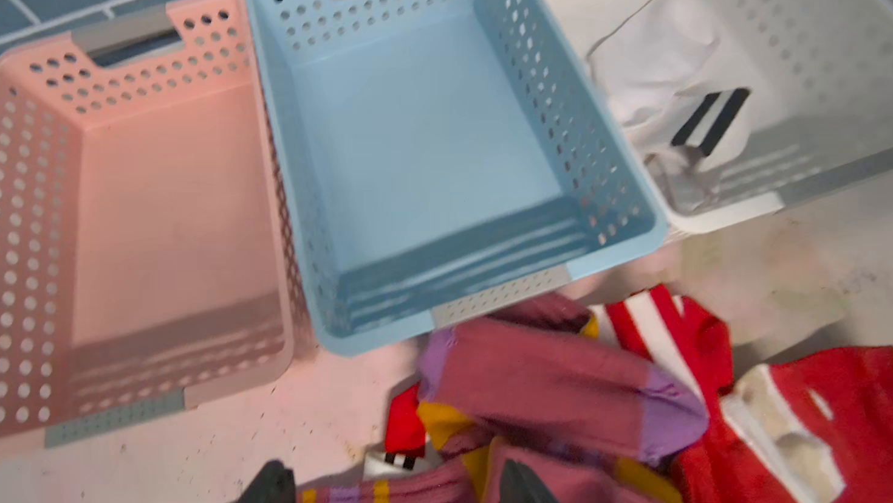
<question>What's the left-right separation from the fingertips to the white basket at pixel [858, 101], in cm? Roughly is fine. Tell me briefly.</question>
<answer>Roughly 32 cm right.</answer>
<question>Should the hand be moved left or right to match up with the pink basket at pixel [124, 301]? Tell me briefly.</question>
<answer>My answer: left.</answer>
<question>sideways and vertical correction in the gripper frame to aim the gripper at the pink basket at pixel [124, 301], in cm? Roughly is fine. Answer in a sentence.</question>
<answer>It's 22 cm left and 11 cm down in the gripper's frame.</answer>
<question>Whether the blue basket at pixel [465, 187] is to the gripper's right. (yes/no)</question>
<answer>yes</answer>
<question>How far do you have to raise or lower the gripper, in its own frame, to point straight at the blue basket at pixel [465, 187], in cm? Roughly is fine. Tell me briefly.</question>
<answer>Move 3 cm down.</answer>
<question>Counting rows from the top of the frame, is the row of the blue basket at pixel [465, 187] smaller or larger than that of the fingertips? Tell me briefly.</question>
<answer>The row number is smaller for the blue basket at pixel [465, 187].</answer>
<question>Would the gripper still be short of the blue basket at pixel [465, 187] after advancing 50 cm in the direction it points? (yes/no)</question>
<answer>no</answer>
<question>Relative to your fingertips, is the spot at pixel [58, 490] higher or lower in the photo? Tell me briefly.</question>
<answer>The spot at pixel [58, 490] is lower in the photo.</answer>
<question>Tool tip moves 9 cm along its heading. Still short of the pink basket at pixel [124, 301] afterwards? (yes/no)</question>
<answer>yes</answer>
